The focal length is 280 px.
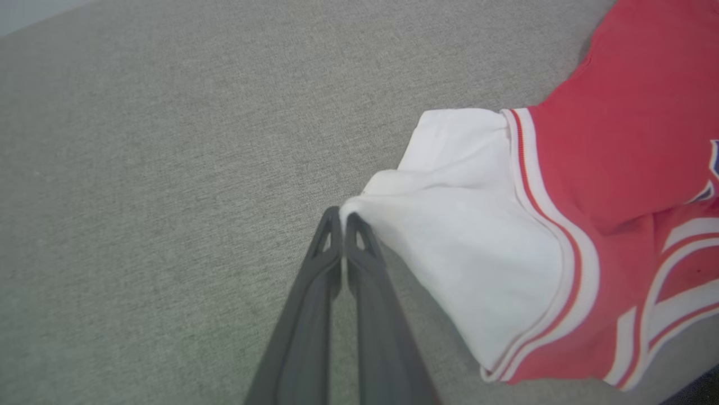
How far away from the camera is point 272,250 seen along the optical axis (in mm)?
149

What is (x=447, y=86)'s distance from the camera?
0.625 ft

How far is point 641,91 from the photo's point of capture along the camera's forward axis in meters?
0.165

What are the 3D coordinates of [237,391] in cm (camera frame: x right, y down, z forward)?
(-5.8, 9.3, 12.6)

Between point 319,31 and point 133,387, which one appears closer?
point 133,387

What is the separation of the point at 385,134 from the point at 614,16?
0.691 feet

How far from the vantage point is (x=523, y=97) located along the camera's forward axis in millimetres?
186

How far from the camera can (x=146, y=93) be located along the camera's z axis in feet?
0.652

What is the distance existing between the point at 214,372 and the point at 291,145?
127 mm

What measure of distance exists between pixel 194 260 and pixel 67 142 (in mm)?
143

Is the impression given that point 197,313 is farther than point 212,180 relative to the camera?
No

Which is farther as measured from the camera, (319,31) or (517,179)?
(319,31)

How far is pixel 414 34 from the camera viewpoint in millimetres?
214

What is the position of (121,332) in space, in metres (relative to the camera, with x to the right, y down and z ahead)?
(-0.122, 0.071, 0.134)

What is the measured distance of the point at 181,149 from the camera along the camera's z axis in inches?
6.86

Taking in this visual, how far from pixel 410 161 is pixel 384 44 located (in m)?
0.112

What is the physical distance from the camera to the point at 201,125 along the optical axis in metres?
0.182
